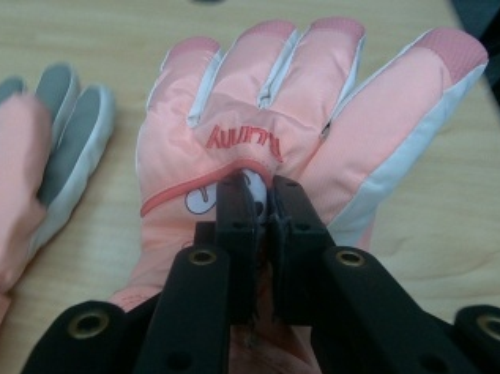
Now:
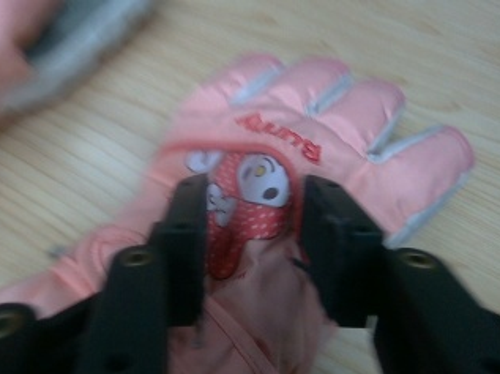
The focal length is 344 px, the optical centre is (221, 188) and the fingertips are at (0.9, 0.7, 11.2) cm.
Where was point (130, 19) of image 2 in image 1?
[101, 140]
